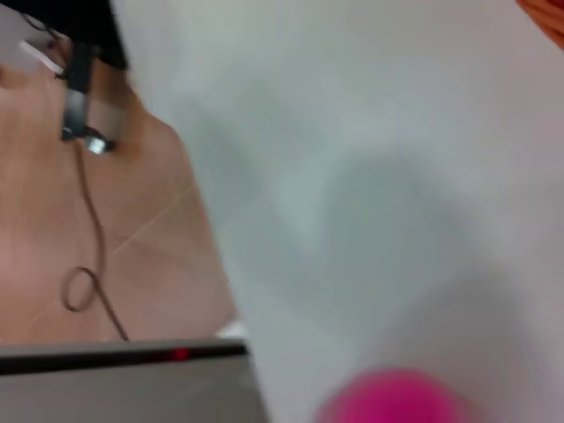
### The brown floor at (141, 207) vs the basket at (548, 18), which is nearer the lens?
the basket

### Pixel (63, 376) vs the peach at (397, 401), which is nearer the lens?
the peach at (397, 401)

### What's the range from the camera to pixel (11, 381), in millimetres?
444 millimetres

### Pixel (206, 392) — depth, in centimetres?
56.4 centimetres

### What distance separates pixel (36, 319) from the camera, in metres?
1.866 metres

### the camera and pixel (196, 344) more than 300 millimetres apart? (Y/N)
Y

